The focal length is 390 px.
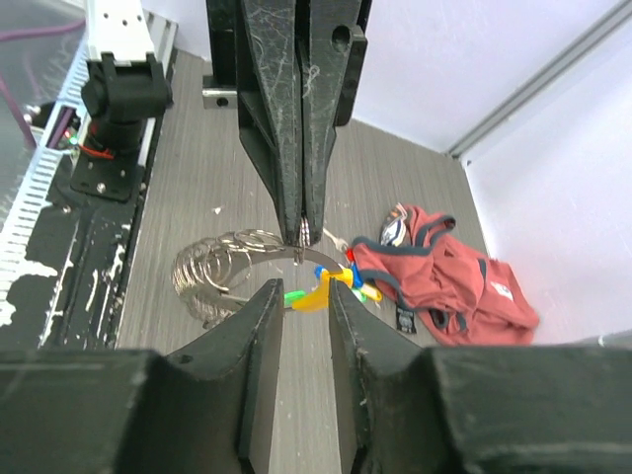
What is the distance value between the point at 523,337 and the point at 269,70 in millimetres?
778

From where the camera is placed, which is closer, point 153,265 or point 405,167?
point 153,265

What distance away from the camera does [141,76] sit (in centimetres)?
43.7

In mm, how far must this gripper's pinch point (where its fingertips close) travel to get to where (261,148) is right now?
82

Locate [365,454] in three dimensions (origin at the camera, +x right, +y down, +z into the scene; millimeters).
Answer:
(10, 38, 69)

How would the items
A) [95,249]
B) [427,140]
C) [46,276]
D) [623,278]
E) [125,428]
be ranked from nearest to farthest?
[125,428] → [46,276] → [95,249] → [623,278] → [427,140]

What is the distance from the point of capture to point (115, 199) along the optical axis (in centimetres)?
50.5

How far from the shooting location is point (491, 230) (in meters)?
0.890

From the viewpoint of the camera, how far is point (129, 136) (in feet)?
1.667

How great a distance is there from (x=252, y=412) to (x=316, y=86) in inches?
4.77

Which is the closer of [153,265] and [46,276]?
[46,276]

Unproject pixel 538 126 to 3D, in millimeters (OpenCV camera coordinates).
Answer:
(496, -249, 834)

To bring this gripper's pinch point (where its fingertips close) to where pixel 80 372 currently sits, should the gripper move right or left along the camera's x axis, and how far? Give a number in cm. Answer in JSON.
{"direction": "left", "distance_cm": 1.8}

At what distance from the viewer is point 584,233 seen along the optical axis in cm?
70.9

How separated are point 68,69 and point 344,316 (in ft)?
2.133

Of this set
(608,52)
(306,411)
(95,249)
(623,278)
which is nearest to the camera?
(95,249)

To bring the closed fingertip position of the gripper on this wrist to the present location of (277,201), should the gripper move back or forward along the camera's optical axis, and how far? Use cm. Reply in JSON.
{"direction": "forward", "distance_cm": 2.6}

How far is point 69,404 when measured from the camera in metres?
0.032

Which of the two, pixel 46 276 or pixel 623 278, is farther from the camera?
pixel 623 278

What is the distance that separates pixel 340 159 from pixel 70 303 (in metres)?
0.523

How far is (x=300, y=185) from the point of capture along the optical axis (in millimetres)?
158

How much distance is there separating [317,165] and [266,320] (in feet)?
0.249

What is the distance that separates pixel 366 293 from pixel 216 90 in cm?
48.3

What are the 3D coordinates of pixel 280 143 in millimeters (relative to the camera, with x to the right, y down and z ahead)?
(-12, -38, 152)

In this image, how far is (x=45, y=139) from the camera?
0.503m

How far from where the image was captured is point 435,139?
994 millimetres

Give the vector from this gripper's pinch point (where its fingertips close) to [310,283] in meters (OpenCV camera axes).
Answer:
(0.002, 0.047, 0.445)
